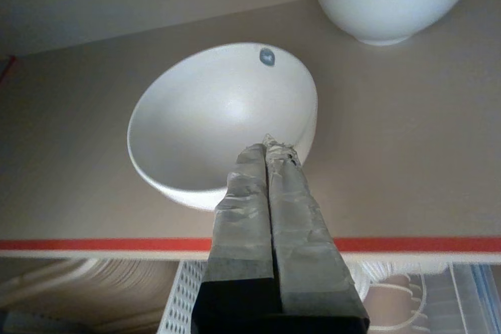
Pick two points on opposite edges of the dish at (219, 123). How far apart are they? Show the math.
Physical span ≈ 12.0 cm
Endpoints: (135, 167), (311, 75)
Span in pixels = √((311 − 135)² + (167 − 75)²) = 199 px
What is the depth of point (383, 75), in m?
0.257
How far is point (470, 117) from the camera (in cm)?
21.5
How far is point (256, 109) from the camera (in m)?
0.241
